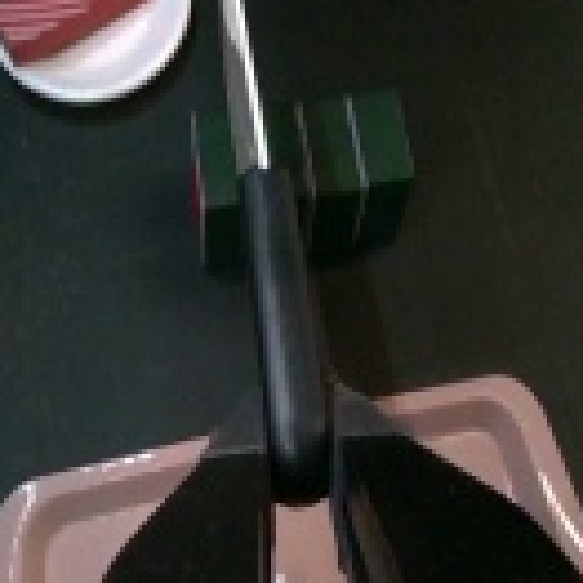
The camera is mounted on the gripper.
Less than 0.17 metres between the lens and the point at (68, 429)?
no
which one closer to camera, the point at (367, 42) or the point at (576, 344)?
point at (576, 344)
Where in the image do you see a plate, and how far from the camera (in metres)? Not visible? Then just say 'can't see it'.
(144, 42), 0.40 metres
